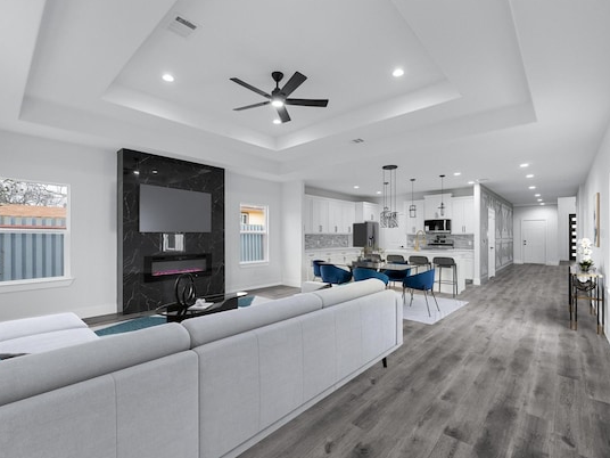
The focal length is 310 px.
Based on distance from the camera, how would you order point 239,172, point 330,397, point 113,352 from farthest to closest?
point 239,172, point 330,397, point 113,352

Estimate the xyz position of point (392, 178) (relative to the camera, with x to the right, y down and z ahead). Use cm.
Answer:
(210, -122, 761)

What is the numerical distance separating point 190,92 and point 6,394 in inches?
149

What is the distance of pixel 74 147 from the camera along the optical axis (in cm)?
476

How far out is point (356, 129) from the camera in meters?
4.58

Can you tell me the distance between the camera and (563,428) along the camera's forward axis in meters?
2.05

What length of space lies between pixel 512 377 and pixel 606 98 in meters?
2.89

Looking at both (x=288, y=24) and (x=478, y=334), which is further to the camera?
(x=478, y=334)

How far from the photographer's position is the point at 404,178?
7.63 meters

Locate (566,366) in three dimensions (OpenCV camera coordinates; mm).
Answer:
(2522, 1326, 3008)

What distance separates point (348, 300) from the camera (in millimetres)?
2610

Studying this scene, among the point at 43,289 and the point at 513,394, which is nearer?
the point at 513,394

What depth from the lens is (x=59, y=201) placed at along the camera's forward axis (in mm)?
4681

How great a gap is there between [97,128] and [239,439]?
4.41 meters

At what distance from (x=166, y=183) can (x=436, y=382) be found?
16.4ft

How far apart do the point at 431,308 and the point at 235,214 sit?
4.38 meters

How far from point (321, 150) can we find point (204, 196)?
2396 mm

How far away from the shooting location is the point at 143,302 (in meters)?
5.16

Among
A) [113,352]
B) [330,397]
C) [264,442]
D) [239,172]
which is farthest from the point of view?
[239,172]

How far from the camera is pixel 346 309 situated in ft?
8.11

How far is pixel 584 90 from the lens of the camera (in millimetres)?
3023

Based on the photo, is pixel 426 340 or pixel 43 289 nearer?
pixel 426 340

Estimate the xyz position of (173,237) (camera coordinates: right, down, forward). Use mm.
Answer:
(-2363, 158, 5651)
